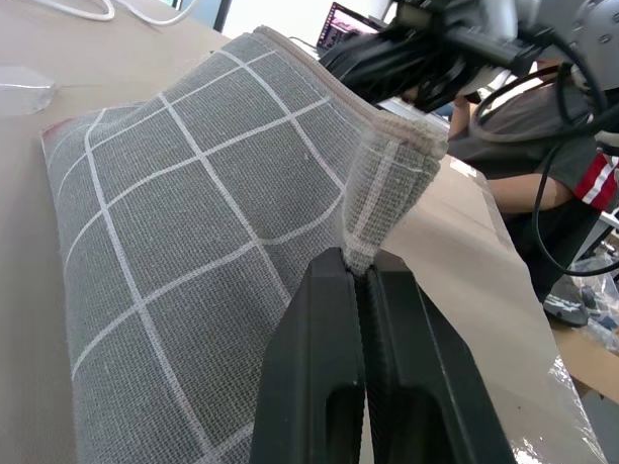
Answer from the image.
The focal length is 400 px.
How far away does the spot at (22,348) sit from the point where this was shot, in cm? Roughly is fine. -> Maybe 12 cm.
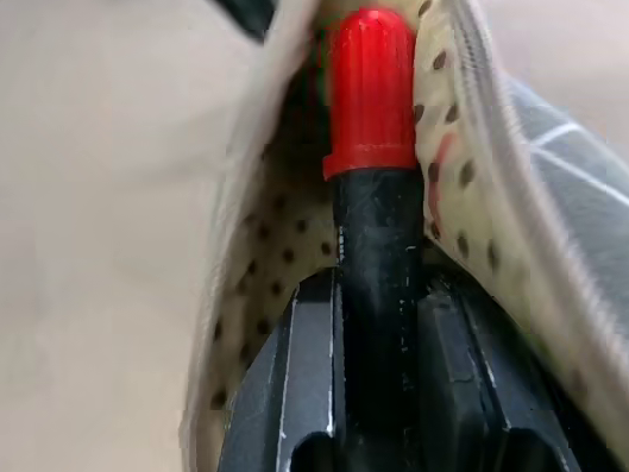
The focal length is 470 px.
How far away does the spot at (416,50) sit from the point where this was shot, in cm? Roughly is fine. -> Maybe 9 cm.
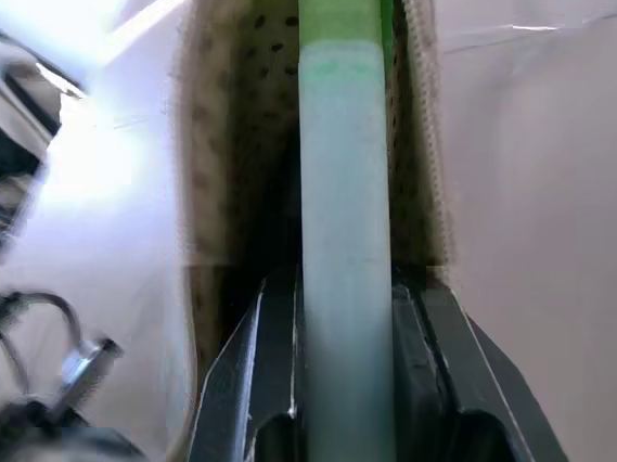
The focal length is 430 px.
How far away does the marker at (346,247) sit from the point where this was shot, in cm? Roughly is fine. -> Maybe 7 cm.
